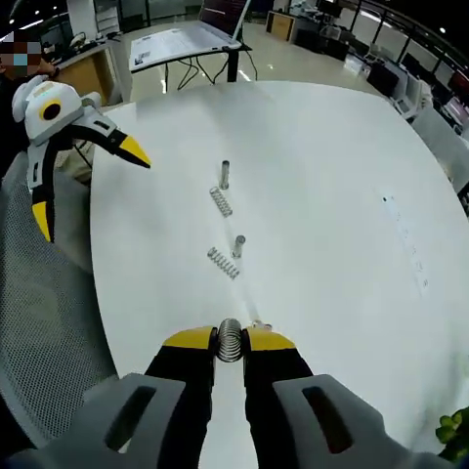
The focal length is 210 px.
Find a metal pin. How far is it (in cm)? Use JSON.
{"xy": [224, 185], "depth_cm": 33.0}
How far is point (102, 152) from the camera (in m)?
0.37
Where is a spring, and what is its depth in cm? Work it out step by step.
Position in the image: (215, 256)
Edge pixels: (210, 249), (236, 276)
Apparent size = √((236 − 210)² + (276 − 249)²) = 37 px
True size ≈ 5.3 cm
Depth = focal length × true size / apparent size = 210 × 5.3 / 37 = 30.1 cm
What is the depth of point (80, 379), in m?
0.19
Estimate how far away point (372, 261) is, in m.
0.30
